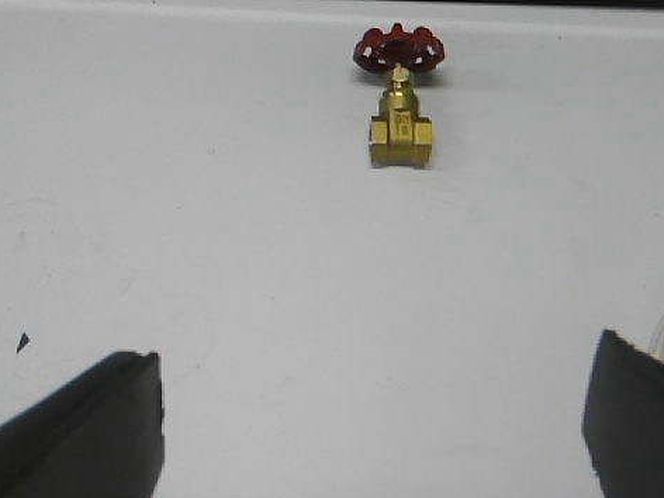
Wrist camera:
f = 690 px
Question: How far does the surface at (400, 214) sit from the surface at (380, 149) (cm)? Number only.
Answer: 3.7

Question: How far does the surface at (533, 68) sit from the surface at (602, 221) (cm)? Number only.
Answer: 10.9

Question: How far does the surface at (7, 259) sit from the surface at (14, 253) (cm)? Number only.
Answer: 0.4

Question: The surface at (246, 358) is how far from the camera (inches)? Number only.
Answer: 13.7

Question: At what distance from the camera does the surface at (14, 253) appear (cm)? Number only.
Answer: 36.8

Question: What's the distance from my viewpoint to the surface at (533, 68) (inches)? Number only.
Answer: 16.6

